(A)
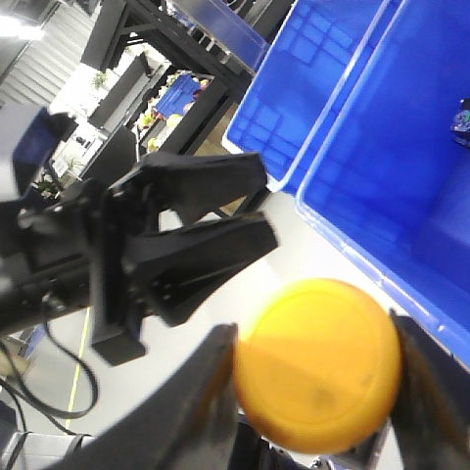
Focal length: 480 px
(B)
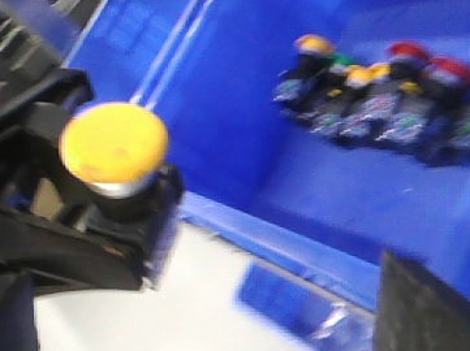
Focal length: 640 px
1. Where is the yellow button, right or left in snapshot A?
right
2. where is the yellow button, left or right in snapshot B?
left
